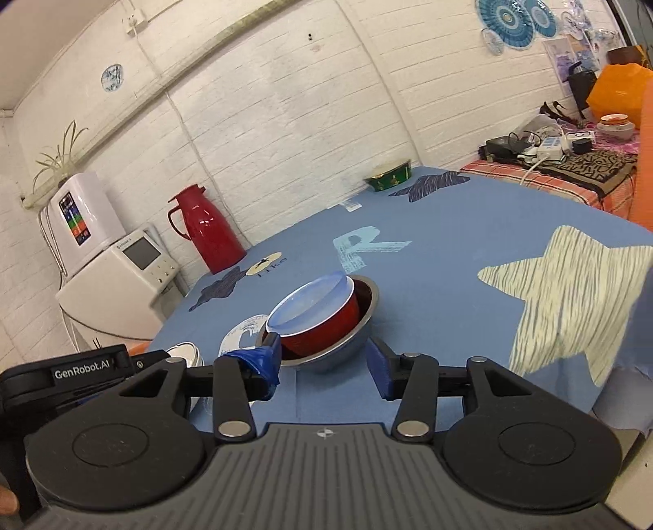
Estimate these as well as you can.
Of point (467, 140) and point (400, 167), the shallower in depth is point (400, 167).
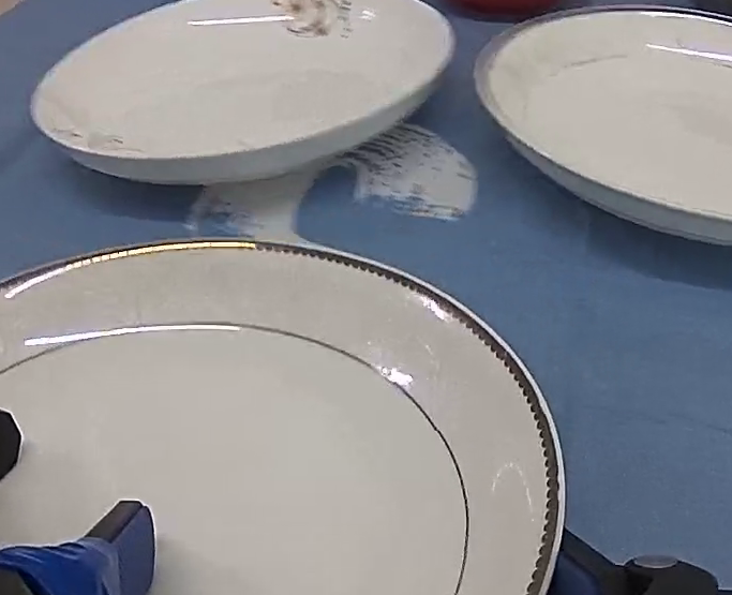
Of point (319, 376) and point (222, 190), the shallower in depth is point (319, 376).
